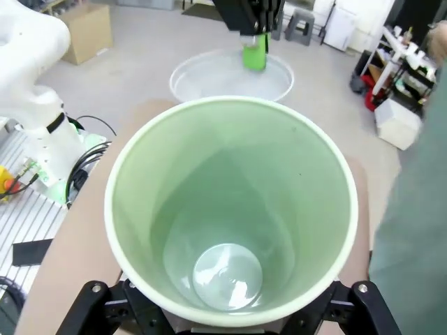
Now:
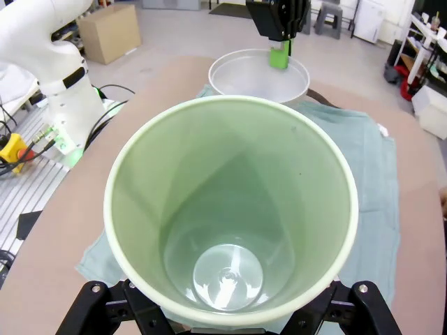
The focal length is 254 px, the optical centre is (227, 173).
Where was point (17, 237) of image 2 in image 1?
[13, 264]
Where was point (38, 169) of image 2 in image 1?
[24, 199]
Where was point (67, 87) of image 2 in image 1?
[50, 132]
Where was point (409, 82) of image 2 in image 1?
[374, 92]
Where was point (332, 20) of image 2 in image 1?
[303, 27]
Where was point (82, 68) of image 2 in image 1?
[62, 113]
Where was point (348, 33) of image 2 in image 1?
[318, 40]
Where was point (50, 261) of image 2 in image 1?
[59, 297]
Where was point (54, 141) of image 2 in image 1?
[37, 175]
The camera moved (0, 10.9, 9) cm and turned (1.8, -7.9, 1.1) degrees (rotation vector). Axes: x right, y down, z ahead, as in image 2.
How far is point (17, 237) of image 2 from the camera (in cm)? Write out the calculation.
Same point in image 1: (13, 264)
Lens distortion: too large to triangulate
Depth by eye ~ 40.5 cm
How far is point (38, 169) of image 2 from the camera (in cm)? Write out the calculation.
Same point in image 1: (24, 199)
Lens distortion: too large to triangulate
Depth by eye ~ 52.3 cm
